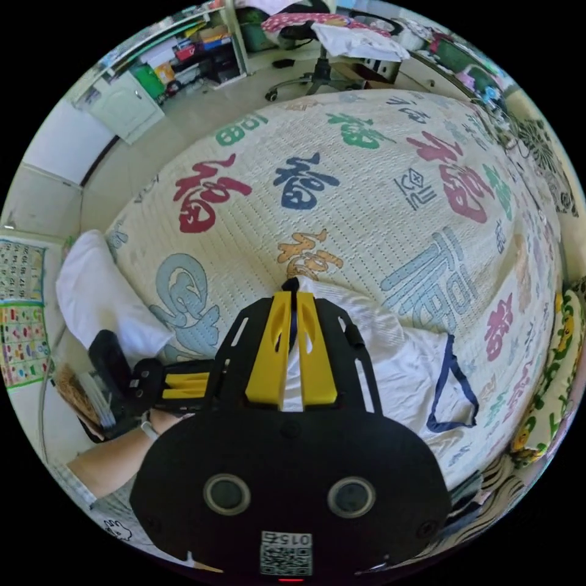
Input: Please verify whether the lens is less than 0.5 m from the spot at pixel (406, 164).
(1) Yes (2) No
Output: (1)
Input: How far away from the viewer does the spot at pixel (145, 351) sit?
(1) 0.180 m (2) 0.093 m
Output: (1)
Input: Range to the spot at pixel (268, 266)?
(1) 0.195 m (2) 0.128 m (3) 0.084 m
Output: (1)
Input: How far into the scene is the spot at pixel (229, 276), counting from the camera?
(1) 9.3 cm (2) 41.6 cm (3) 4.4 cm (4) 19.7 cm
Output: (4)
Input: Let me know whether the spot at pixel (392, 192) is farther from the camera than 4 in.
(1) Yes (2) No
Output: (1)
